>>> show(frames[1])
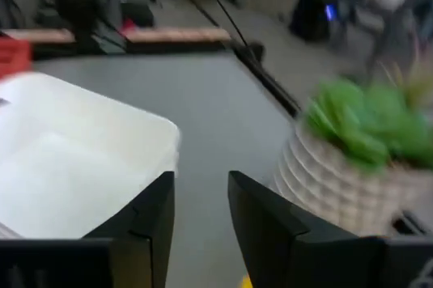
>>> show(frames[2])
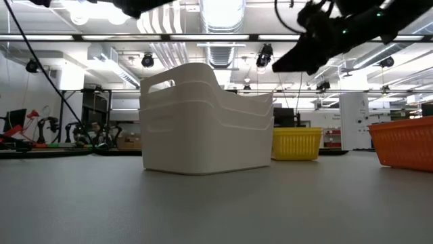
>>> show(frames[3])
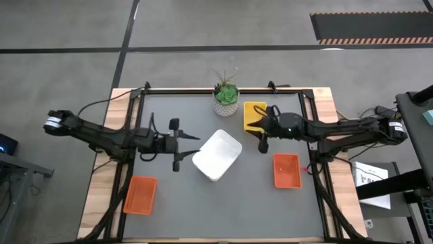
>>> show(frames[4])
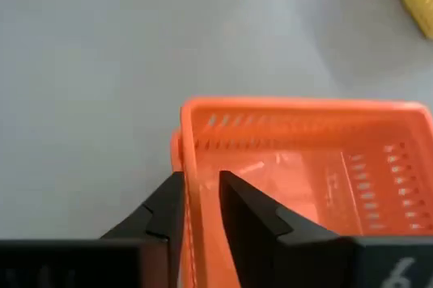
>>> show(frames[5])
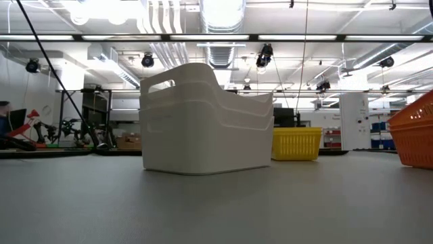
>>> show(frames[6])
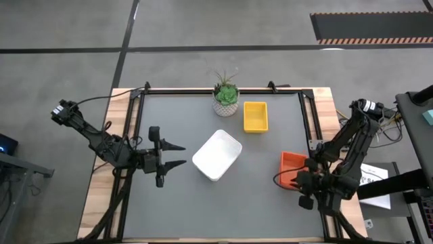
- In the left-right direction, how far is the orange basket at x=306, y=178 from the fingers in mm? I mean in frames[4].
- 75 millimetres right
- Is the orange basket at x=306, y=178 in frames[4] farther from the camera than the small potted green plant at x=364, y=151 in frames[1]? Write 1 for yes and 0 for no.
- 0
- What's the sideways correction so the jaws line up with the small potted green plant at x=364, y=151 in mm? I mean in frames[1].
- 135 millimetres right
